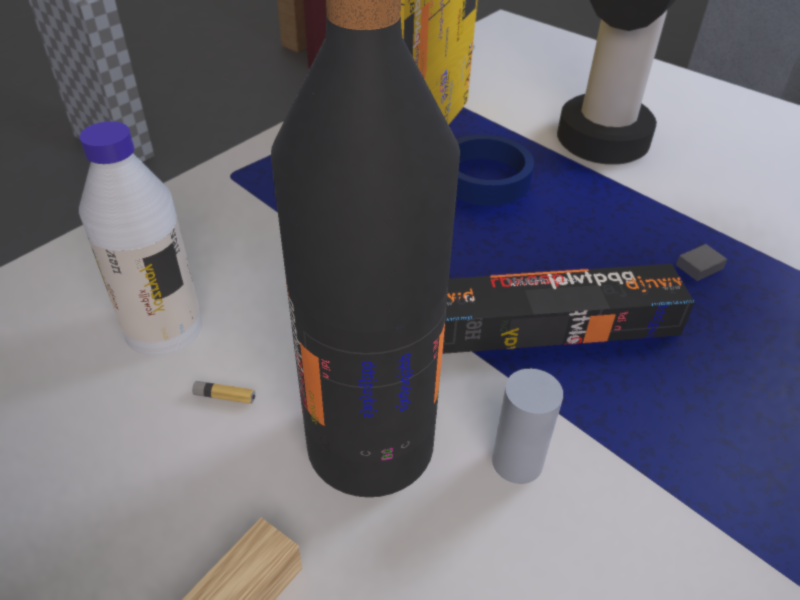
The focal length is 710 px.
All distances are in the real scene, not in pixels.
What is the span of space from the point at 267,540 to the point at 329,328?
13.9 cm

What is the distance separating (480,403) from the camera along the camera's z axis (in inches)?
20.32

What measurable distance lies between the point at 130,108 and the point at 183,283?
5.538 feet

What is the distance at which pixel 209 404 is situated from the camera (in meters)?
0.511

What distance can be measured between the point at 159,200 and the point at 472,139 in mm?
367

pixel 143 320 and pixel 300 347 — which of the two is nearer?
pixel 300 347

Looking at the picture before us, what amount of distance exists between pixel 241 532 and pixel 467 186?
1.275ft

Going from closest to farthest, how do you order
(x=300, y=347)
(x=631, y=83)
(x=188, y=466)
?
(x=300, y=347), (x=188, y=466), (x=631, y=83)

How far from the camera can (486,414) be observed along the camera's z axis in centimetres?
50.9

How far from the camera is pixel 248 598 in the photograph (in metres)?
0.381

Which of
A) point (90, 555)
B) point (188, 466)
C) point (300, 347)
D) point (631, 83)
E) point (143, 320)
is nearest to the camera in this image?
point (300, 347)

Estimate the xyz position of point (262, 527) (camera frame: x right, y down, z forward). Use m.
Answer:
(-0.080, 0.132, 0.411)

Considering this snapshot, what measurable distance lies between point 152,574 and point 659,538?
310 mm

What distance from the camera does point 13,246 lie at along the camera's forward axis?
1.829 m

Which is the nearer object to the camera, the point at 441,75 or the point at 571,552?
the point at 571,552

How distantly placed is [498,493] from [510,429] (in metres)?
0.054

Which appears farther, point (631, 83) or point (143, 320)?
point (631, 83)

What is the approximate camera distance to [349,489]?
0.456m

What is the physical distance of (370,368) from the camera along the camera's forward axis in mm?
371

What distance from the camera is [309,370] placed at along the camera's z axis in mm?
393

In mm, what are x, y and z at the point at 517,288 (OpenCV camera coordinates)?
(91, -9, 550)

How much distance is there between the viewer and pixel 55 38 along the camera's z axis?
1945 mm

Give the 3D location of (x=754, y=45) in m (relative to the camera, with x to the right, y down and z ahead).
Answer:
(0.988, -0.709, 1.972)
